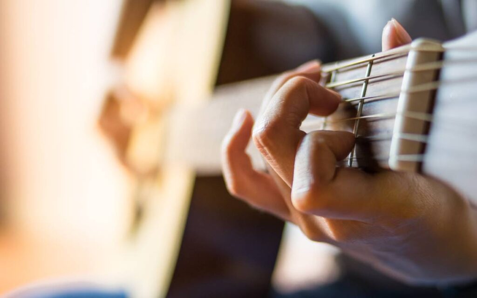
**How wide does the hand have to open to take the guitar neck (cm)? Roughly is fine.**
4cm

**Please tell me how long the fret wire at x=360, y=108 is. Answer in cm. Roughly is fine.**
5cm

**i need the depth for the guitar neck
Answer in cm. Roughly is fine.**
27cm

